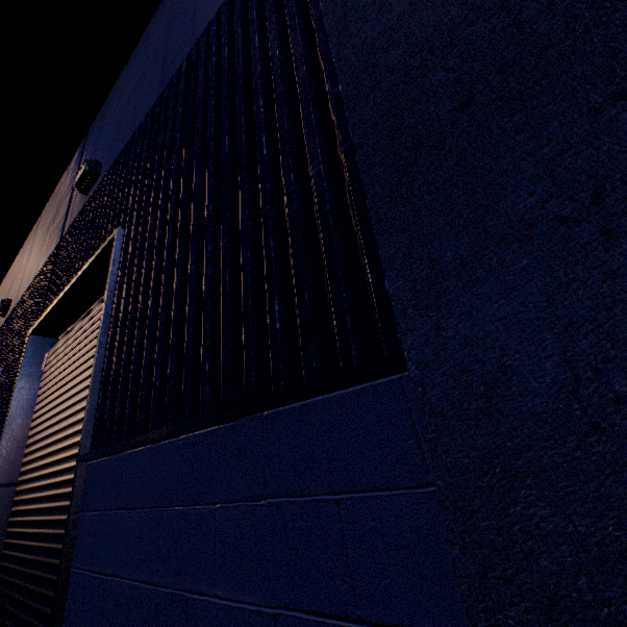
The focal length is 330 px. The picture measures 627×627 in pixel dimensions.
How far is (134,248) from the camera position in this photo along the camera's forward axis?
9.12 feet

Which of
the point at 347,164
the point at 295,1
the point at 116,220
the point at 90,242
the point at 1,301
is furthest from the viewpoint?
the point at 1,301

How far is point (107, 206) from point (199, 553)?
3.76 m

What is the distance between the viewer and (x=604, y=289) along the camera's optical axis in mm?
543

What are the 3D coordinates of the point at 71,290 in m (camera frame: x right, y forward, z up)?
(-2.78, 3.85, 0.27)

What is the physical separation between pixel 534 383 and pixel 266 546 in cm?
100

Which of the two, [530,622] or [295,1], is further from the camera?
[295,1]

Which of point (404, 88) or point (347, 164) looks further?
point (347, 164)

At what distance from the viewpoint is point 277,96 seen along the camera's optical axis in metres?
1.82

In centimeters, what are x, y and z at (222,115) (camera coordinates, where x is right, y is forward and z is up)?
(-62, 227, 135)

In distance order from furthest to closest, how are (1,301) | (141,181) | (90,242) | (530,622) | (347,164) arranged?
(1,301), (90,242), (141,181), (347,164), (530,622)

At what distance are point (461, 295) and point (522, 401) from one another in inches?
9.0

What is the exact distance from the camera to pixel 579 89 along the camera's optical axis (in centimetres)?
64

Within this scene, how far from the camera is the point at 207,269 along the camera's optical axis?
1.86 metres

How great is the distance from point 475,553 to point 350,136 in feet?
4.50

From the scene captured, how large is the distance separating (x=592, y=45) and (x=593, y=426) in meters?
0.72

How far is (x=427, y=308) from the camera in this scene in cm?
74

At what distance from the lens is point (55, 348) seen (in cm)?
459

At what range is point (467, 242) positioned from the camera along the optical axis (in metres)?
0.72

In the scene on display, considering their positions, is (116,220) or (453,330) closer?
(453,330)

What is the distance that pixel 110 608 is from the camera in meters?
1.64

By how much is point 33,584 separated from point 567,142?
4607mm

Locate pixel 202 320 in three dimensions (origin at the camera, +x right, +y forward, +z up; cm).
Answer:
(-58, 176, -3)
